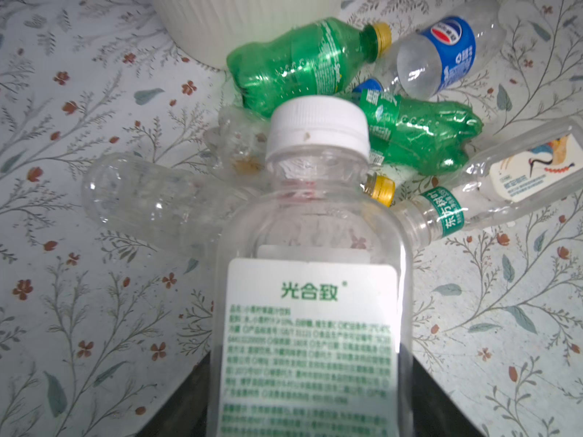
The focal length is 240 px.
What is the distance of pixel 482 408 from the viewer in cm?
19.2

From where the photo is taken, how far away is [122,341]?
8.65 inches

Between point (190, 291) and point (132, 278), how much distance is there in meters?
0.054

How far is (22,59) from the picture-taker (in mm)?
297

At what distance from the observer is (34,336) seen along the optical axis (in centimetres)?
22.4

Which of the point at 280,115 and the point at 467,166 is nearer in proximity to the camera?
the point at 280,115

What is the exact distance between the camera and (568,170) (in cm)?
17.3

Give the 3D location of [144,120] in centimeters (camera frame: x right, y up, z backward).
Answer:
(-15.5, 9.7, -27.1)

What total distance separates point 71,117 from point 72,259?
143 mm

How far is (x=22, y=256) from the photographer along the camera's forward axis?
242mm

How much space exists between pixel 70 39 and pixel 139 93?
0.113 metres

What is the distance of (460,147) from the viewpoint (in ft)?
0.622

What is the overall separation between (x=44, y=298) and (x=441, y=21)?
16.88 inches

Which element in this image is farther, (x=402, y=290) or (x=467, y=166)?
(x=467, y=166)

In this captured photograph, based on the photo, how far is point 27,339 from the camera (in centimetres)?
22.4

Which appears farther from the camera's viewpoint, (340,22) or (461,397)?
(340,22)

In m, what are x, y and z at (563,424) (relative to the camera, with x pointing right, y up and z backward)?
(0.223, -0.158, -0.186)
